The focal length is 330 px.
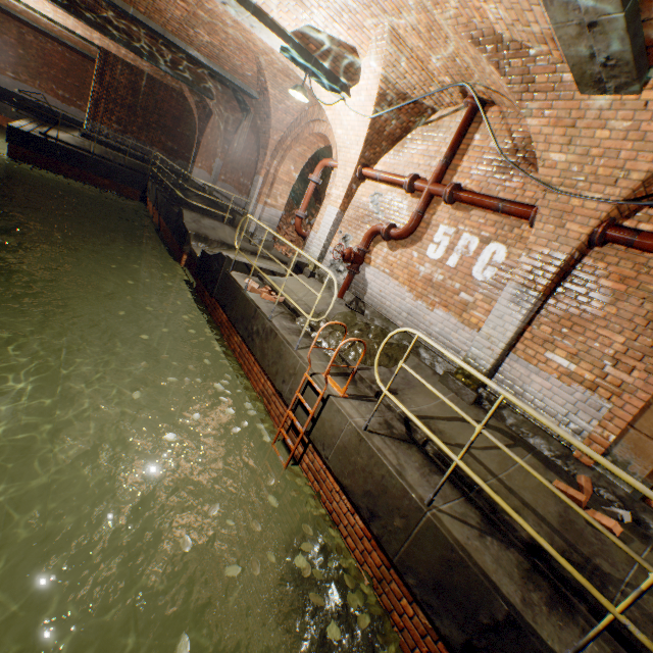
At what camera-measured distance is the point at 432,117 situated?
646 cm

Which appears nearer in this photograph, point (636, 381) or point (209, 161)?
point (636, 381)

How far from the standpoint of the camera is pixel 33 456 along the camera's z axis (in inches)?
281

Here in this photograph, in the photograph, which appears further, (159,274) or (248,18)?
(159,274)

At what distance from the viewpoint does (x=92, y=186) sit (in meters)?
15.0

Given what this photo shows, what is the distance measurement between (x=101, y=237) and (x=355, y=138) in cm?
1490

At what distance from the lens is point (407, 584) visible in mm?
3049

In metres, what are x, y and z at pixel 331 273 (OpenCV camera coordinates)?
(0.06, -0.74, 4.62)

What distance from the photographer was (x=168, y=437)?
13.3ft

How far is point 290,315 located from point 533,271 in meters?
4.07

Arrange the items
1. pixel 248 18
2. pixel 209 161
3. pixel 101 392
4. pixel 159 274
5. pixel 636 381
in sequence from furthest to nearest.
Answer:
1. pixel 209 161
2. pixel 159 274
3. pixel 101 392
4. pixel 248 18
5. pixel 636 381

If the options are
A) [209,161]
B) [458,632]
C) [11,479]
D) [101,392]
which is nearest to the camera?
[458,632]

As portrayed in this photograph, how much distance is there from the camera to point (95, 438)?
7.96m

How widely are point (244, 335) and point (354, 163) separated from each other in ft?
15.3

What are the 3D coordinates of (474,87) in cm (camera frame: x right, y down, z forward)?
(240, -388, 529)

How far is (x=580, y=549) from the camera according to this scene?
3217 mm

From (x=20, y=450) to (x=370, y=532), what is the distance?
26.4 ft

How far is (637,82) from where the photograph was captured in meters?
3.11

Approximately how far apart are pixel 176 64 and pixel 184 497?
47.9ft

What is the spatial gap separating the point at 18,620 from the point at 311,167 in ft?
58.8

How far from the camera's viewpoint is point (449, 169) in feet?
19.7

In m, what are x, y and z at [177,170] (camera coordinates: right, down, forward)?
(-8.47, -8.82, 18.50)

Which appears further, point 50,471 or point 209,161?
point 209,161
